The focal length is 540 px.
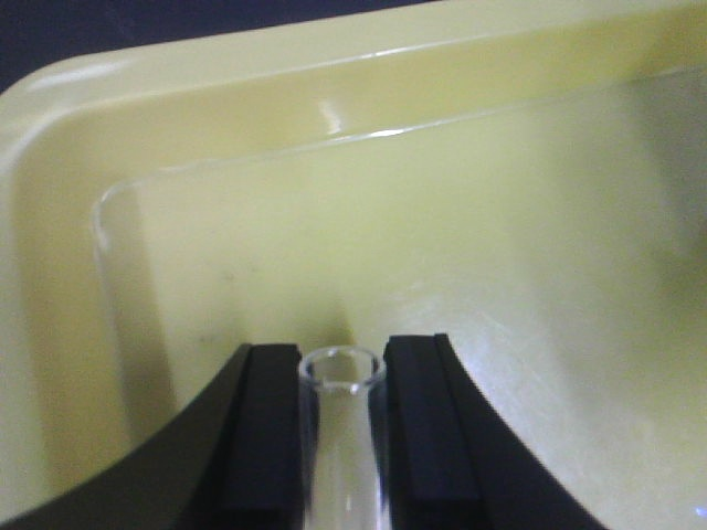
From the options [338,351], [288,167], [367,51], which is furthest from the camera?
[288,167]

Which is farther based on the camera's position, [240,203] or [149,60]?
[240,203]

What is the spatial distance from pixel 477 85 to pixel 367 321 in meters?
0.089

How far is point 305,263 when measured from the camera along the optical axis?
0.593 feet

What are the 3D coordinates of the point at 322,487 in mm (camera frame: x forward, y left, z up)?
(133, 5, -60)

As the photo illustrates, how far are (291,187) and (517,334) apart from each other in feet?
0.300

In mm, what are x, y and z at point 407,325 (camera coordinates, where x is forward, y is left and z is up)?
(181, -22, -28)

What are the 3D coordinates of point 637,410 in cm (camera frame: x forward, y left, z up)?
(18.6, -10.0, -5.7)

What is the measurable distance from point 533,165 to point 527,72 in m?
0.032

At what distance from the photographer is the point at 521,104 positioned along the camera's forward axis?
0.202 m

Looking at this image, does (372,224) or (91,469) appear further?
(372,224)

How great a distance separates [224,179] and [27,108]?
0.193ft

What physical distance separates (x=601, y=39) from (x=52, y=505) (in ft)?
0.656

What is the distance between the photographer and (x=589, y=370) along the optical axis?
0.186 metres

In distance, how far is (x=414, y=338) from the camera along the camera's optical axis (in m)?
0.108

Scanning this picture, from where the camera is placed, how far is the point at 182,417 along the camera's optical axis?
8.3 cm

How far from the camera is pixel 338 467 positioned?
0.124m

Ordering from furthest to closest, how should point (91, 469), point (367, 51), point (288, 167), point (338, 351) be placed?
point (288, 167), point (367, 51), point (91, 469), point (338, 351)

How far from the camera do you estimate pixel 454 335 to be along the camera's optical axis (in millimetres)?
182

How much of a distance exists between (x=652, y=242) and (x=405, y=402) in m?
0.151

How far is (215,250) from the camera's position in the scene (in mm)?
178

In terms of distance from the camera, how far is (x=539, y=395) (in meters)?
0.182
